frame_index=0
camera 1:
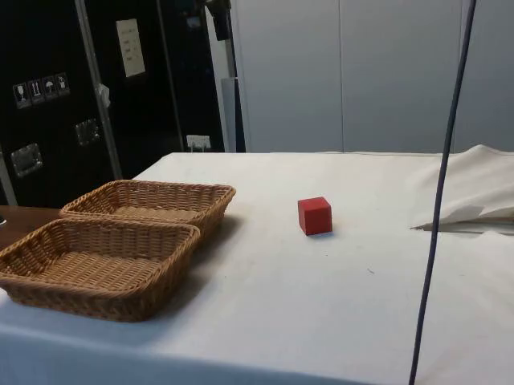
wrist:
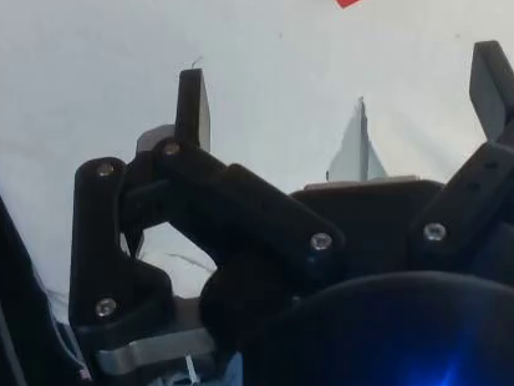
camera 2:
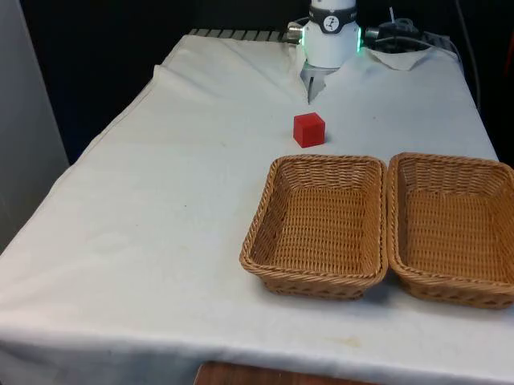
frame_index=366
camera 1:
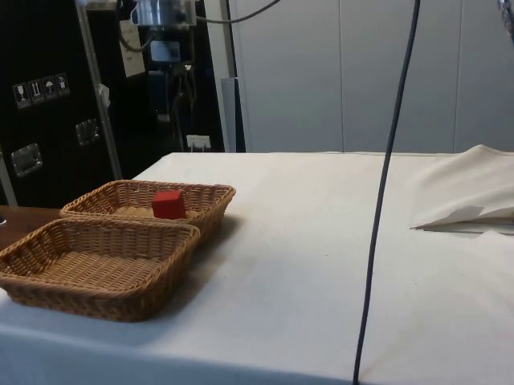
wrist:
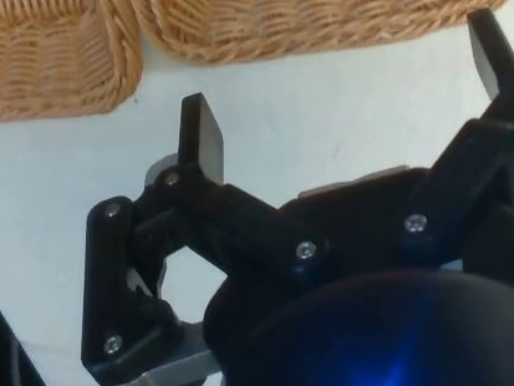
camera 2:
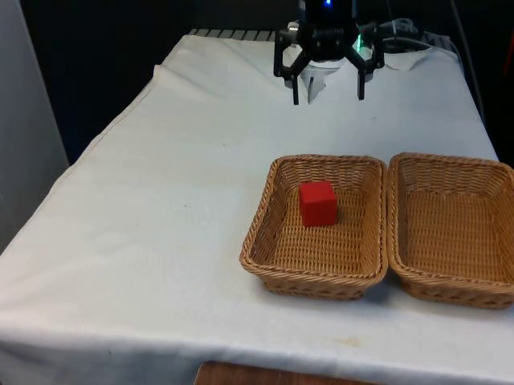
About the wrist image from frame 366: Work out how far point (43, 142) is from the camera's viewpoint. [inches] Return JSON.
{"result_in": 20.4}
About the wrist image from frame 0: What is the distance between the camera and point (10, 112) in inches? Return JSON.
{"result_in": 28.0}
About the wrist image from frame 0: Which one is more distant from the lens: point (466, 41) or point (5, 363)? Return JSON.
{"result": "point (5, 363)"}
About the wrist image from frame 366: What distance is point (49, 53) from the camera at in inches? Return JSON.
{"result_in": 17.4}
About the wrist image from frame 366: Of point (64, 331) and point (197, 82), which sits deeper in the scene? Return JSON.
{"result": "point (64, 331)"}
